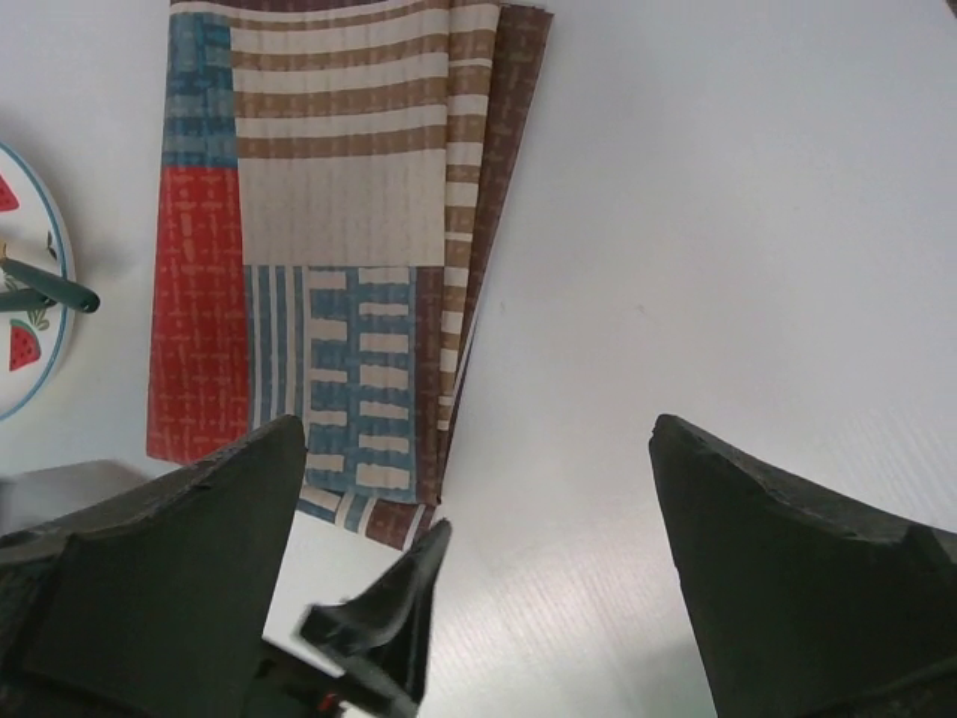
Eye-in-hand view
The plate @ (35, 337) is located 0.395 meters from the end effector's fingertips.
